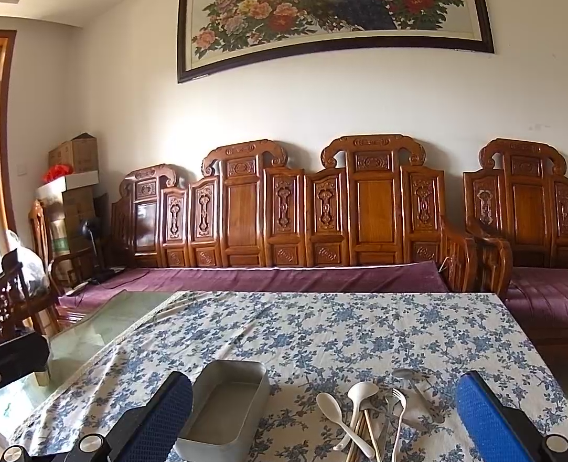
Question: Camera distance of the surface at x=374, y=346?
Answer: 25.0 in.

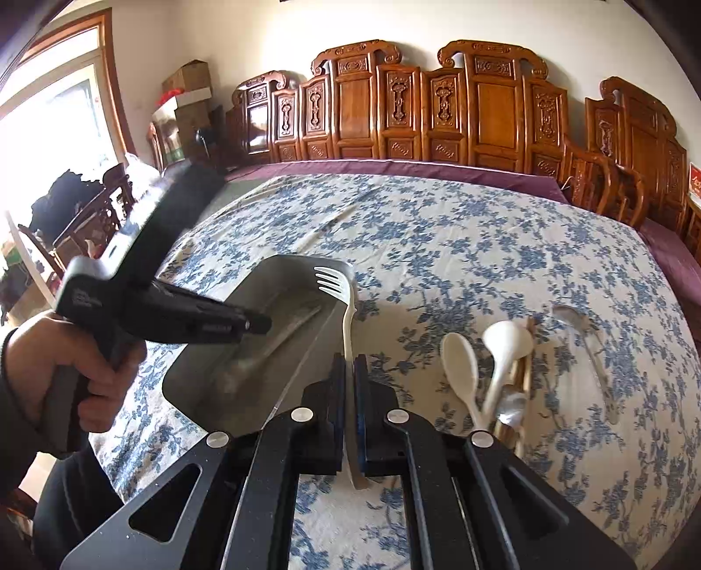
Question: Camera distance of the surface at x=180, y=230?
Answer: 4.6 in.

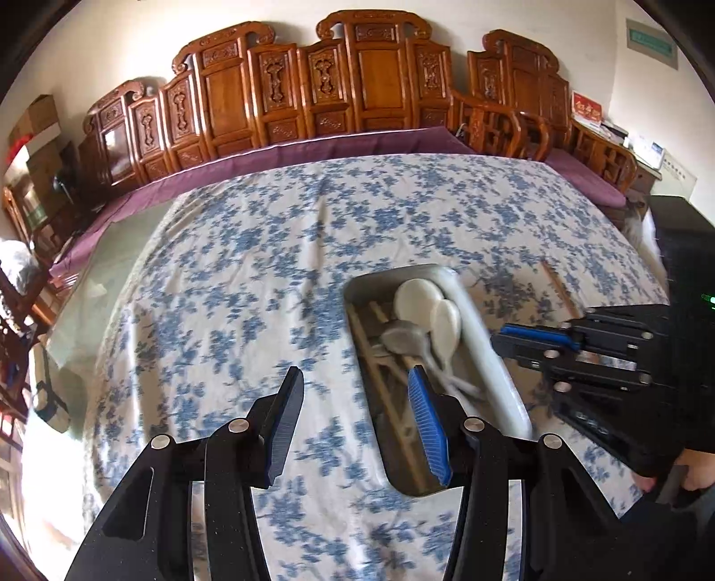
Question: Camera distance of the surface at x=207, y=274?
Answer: 14.5 in.

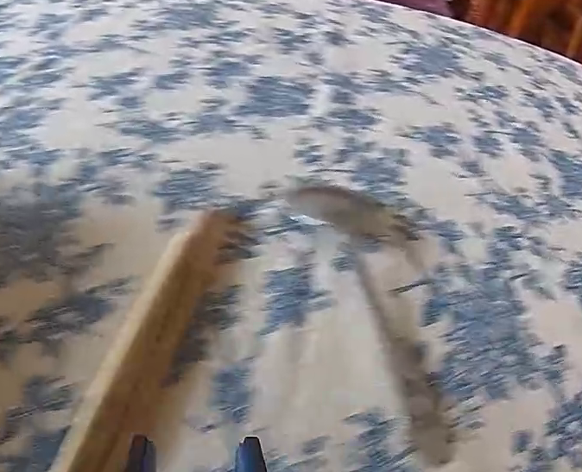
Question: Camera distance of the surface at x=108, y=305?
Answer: 8.4 in.

